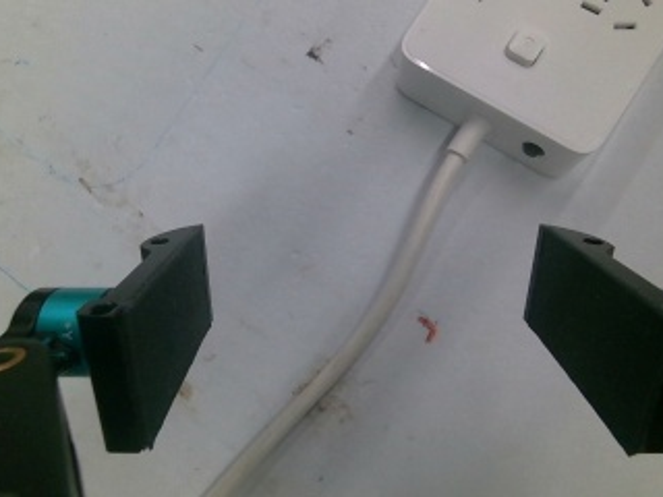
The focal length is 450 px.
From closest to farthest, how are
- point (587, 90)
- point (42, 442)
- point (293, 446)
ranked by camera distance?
point (42, 442) < point (587, 90) < point (293, 446)

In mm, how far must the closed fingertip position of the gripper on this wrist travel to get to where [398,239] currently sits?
85

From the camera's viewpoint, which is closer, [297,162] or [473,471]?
[473,471]

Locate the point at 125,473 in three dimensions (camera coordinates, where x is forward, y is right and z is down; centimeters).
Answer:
(19.3, -9.0, 9.8)

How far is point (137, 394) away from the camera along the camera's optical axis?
7.5cm

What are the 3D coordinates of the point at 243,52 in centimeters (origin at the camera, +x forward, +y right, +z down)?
(21.7, -4.3, -9.5)

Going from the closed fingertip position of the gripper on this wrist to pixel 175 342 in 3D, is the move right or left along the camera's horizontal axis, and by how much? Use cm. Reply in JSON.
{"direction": "left", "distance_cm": 4.1}

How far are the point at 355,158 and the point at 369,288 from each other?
0.193 ft

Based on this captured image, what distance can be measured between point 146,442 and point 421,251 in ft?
0.454

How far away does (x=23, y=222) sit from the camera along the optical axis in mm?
217

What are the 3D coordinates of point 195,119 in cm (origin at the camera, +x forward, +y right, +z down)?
(21.4, -6.5, -6.2)

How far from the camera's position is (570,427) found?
177 mm

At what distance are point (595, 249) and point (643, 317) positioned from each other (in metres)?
0.022

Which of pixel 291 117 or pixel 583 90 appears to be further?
pixel 291 117

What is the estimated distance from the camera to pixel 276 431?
188 millimetres

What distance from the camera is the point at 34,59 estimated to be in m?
0.230

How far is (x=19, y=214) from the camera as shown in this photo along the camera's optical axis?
0.217 metres

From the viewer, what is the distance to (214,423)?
19.2cm

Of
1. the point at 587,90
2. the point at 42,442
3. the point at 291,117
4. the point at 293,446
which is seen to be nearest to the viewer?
the point at 42,442

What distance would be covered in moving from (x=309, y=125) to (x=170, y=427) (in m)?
0.148

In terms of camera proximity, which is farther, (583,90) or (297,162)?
(297,162)

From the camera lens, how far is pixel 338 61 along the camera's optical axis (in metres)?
0.211

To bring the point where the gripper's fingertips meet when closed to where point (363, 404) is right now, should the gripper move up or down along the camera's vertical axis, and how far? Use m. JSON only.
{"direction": "down", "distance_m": 0.058}

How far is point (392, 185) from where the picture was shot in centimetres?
19.9

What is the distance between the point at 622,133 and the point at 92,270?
244 millimetres

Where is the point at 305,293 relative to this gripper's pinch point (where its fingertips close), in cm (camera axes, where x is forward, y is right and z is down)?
(8.3, -2.0, 1.2)
